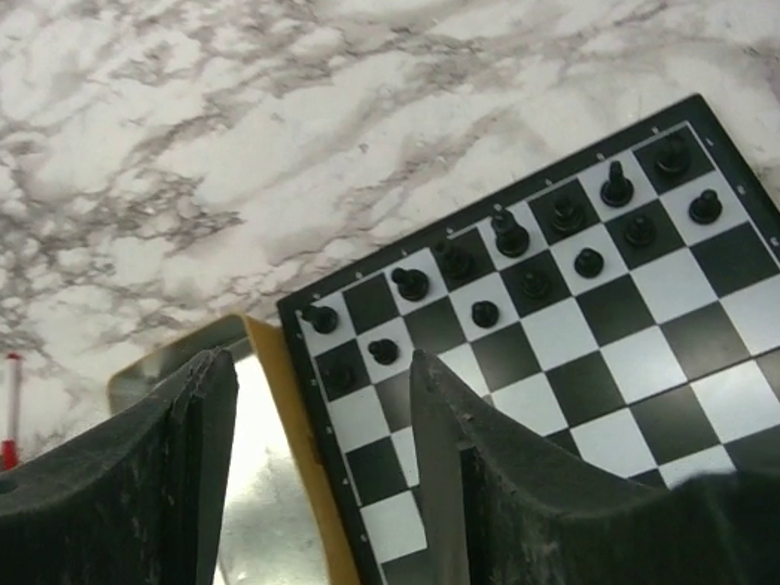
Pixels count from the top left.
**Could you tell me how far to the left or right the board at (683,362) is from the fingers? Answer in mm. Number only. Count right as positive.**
178

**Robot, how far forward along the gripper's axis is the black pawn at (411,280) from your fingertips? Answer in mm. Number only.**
169

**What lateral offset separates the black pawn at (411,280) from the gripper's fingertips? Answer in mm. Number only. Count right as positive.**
46

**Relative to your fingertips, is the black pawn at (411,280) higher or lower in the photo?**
higher

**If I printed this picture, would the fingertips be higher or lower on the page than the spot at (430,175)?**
lower

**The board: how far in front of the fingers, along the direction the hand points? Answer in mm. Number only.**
97

